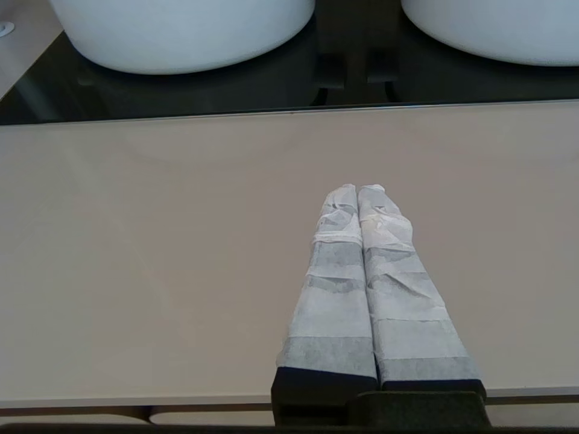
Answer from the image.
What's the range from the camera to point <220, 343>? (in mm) 243 mm or so.
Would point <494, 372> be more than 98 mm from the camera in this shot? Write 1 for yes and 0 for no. 1
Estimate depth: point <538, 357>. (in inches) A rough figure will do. Roughly 8 in.
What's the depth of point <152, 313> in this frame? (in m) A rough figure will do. I'd estimate 0.26 m.
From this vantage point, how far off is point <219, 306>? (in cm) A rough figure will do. About 26 cm.
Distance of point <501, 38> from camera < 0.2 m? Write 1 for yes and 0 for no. 0
